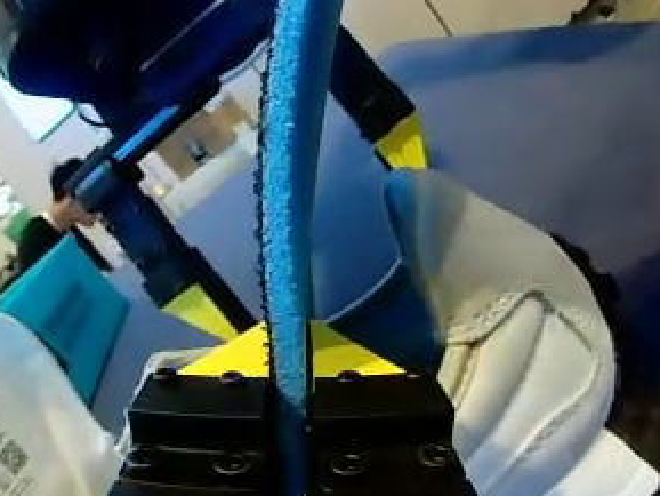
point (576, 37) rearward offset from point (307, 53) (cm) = 31.7
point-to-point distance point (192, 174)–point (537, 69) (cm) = 153.0
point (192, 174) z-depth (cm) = 174.7
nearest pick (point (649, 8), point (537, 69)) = point (537, 69)
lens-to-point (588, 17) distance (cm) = 203.9
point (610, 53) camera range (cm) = 31.9
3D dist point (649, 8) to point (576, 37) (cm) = 205.1
